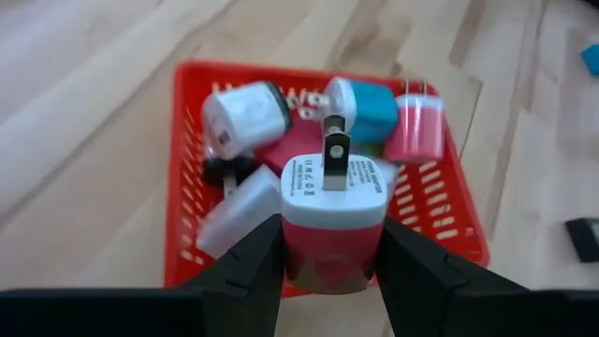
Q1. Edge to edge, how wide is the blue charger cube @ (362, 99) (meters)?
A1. Roughly 0.039m

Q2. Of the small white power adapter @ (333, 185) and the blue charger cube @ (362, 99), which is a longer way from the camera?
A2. The blue charger cube

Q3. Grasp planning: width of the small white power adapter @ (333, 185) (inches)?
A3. Roughly 1.1in

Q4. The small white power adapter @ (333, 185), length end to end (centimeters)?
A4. Roughly 5.3cm

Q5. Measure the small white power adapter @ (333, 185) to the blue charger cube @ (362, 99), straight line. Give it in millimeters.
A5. Roughly 87mm

